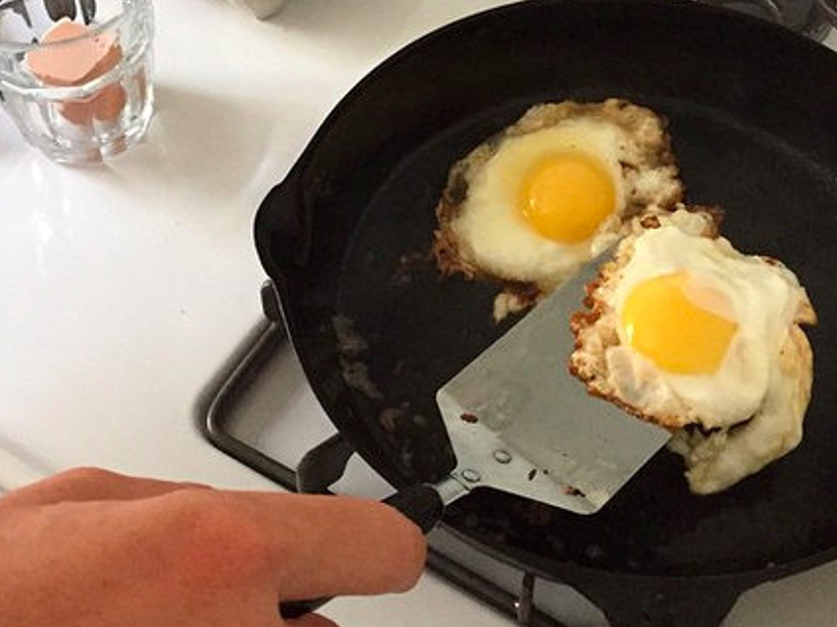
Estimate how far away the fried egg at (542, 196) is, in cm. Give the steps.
Edges: (440, 268), (660, 117)
Actual span ≈ 16.7 cm
Apparent span = √((660 − 440)² + (268 − 117)²) = 267 px
Focal length ≈ 1240 px
Depth = focal length × actual span / apparent span = 1240 × 16.7 / 267 = 77.6 cm
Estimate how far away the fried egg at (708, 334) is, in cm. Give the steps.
Edges: (611, 255), (800, 442)
Actual span ≈ 14.7 cm
Apparent span = √((800 − 611)² + (442 − 255)²) = 266 px
Depth = focal length × actual span / apparent span = 1240 × 14.7 / 266 = 68.5 cm
